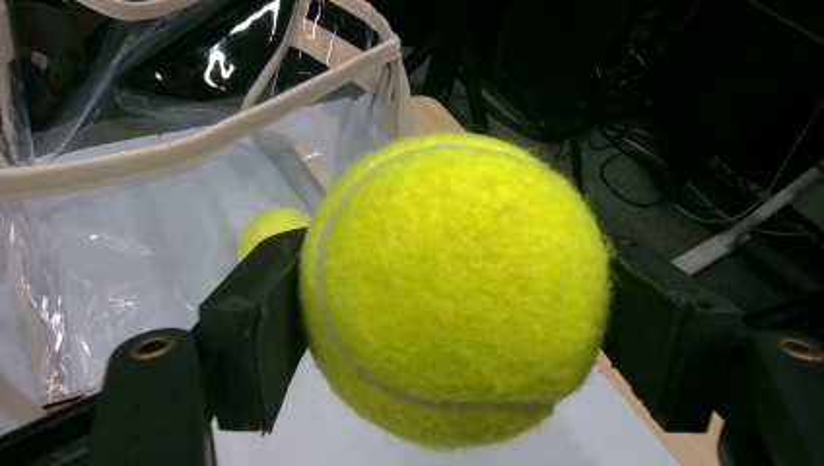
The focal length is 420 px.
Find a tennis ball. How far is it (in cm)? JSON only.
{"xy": [451, 292], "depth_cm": 7.0}
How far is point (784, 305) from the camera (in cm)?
107.6
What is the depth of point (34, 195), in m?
0.12
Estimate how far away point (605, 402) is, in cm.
33.9
